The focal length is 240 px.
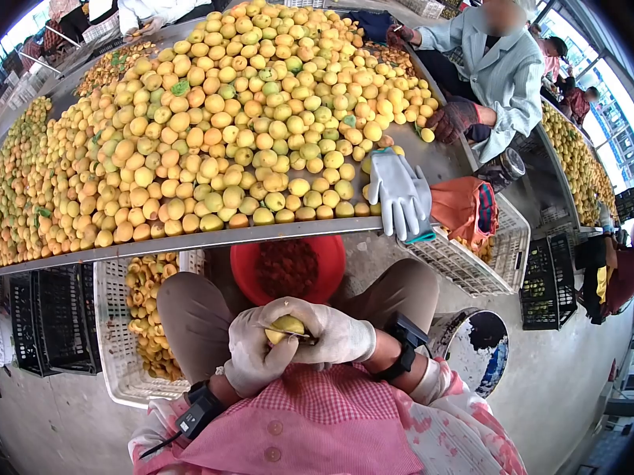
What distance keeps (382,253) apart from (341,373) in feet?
2.206

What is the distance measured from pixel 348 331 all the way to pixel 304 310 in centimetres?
5.7

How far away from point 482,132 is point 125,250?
3.730 feet

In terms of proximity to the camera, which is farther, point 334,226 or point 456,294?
point 456,294

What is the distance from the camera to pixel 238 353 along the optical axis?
0.257m

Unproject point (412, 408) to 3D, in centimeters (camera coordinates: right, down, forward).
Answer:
(11.8, 20.2, 22.3)

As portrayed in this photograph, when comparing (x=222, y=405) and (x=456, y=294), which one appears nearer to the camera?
(x=222, y=405)

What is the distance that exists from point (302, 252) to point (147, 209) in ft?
1.790

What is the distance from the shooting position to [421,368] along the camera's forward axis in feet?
0.932

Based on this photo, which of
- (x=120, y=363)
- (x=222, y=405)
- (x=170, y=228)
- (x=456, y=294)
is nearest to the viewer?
(x=222, y=405)

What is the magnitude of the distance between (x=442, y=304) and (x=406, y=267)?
0.605 meters

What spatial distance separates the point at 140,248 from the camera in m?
0.384

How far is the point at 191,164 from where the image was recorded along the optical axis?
1.439 feet

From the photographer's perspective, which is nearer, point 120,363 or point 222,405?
point 222,405

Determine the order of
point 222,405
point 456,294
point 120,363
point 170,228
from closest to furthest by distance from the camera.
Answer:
point 222,405 → point 170,228 → point 120,363 → point 456,294

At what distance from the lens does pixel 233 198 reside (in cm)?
42.7

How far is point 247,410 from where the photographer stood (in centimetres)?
20.1

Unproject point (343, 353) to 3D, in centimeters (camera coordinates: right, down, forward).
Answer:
(3.1, 13.1, 25.5)

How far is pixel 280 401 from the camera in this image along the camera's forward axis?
214mm

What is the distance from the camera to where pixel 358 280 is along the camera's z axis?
878 mm

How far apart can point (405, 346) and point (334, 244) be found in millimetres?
412

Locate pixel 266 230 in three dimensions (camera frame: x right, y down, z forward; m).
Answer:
(-0.091, -0.013, 0.432)

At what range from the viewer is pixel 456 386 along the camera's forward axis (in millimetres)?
273
